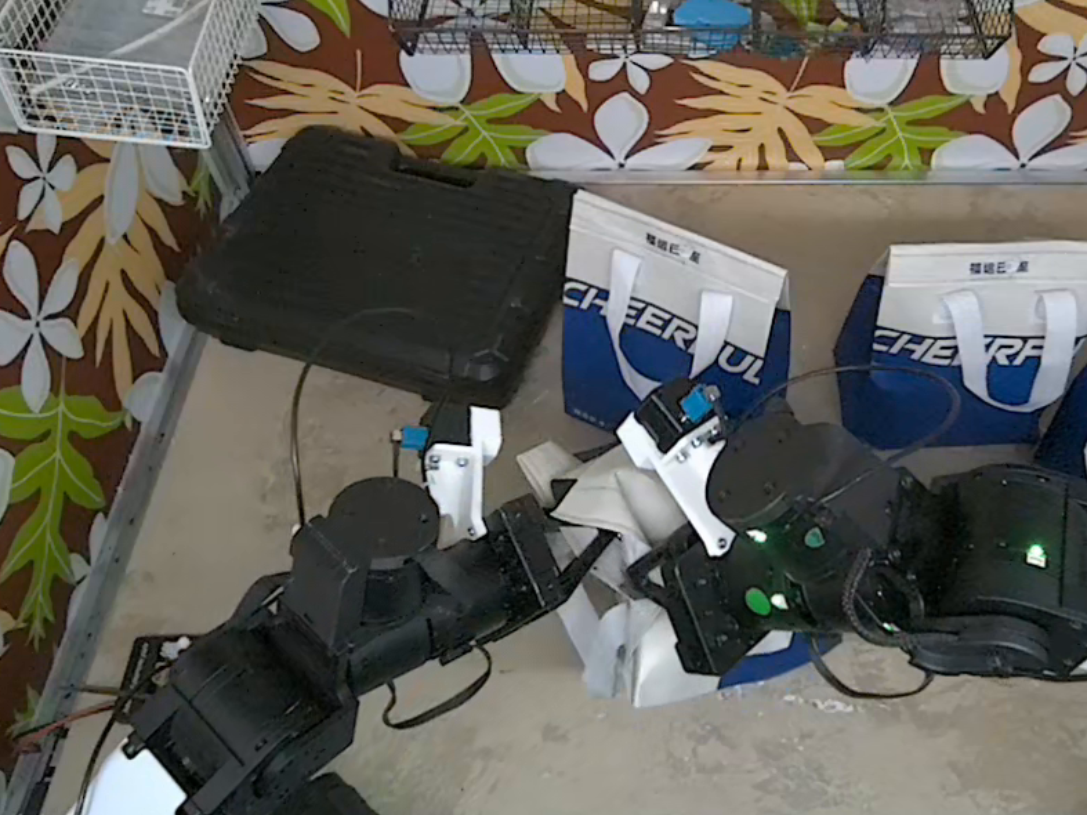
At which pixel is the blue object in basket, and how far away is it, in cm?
(713, 18), 96.4 cm
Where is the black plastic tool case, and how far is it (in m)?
(403, 271), 1.048 m
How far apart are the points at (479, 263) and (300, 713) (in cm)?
59.4
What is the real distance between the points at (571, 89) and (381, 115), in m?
0.231
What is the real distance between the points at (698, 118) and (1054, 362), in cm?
54.7
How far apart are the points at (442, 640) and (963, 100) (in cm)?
88.4
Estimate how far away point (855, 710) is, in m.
0.850
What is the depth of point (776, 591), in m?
0.507
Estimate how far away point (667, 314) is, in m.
0.875
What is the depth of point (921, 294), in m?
0.845
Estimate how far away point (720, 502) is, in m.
0.455
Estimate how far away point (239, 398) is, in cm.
104.6
